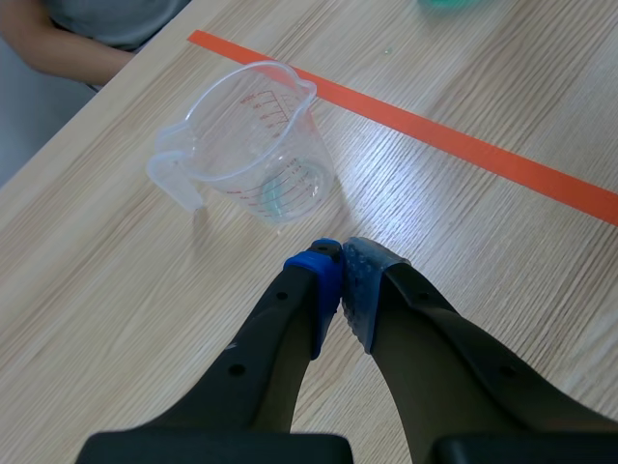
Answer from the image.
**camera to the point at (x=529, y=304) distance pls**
8.5in

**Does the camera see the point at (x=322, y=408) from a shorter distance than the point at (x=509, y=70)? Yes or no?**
Yes

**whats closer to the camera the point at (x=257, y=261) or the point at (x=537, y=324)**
The point at (x=537, y=324)

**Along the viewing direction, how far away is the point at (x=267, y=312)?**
3.2in

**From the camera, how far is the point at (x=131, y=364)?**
11.3in

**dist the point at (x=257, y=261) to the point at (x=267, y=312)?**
8.3in

